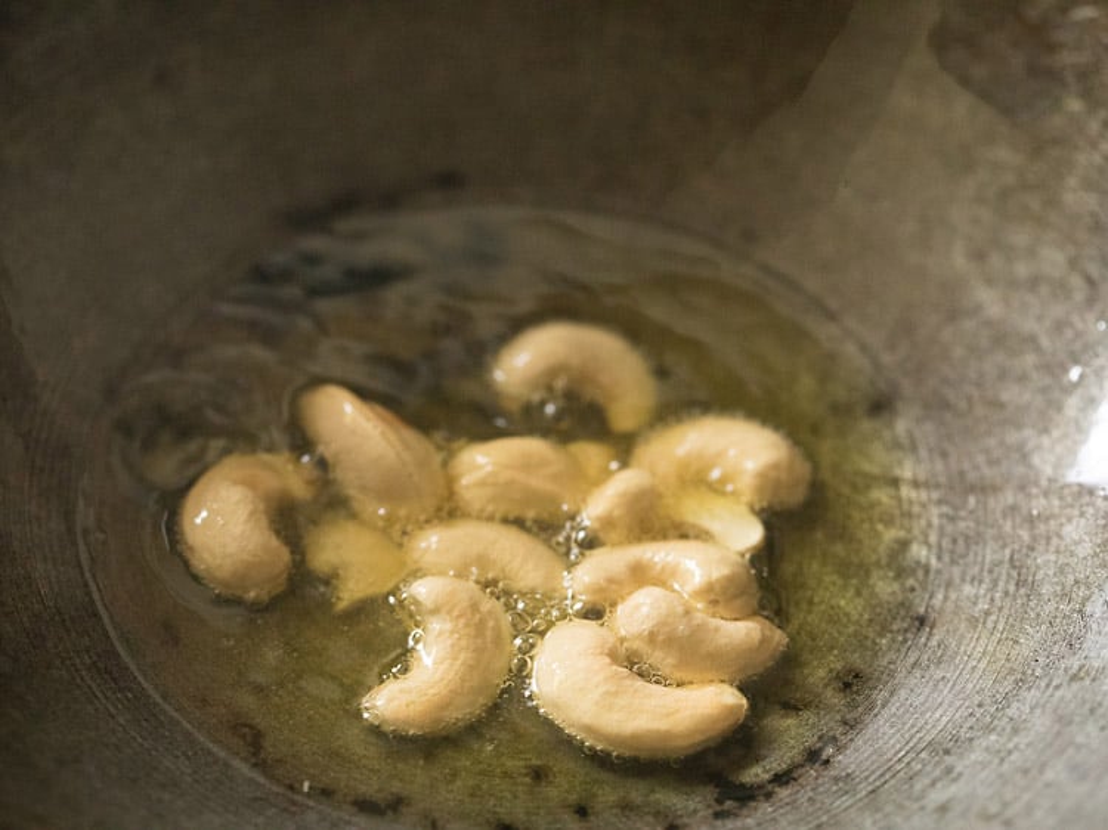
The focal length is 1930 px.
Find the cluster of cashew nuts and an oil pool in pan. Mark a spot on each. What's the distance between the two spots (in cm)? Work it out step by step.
Cluster of cashew nuts: pixel (477, 544), depth: about 25.2 cm
Oil pool in pan: pixel (438, 380), depth: about 28.1 cm
Gap across the image: about 2.3 cm
Depth gap = 28.1 - 25.2 = 2.9 cm
Total distance = sqrt(gap across the image^2 + depth gap^2) = sqrt(2.3^2 + 2.9^2) = 3.7 cm
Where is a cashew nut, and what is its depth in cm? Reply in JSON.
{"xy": [625, 699], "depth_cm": 23.7}
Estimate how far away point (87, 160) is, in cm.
27.6
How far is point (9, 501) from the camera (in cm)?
25.2
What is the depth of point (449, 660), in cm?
24.1
